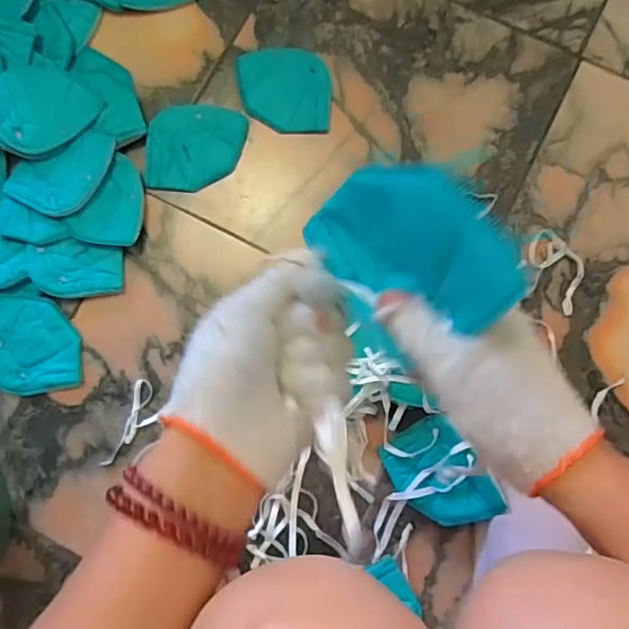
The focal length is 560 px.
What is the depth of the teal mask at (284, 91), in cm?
68.5
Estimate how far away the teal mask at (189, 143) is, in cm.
67.4
